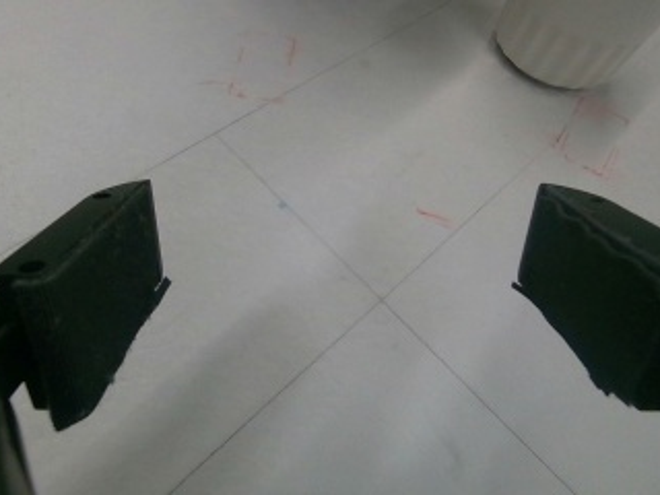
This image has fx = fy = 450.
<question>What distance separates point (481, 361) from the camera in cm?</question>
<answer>14.7 cm</answer>
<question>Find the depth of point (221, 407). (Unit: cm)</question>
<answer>12.8 cm</answer>
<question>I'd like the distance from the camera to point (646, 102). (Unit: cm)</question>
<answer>22.3 cm</answer>
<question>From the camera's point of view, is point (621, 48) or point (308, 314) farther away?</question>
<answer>point (621, 48)</answer>
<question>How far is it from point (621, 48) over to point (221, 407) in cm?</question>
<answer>21.2 cm</answer>
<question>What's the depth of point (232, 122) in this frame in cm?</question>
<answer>18.0 cm</answer>
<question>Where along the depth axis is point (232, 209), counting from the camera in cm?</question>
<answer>16.1 cm</answer>
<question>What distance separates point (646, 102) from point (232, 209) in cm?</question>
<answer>20.7 cm</answer>
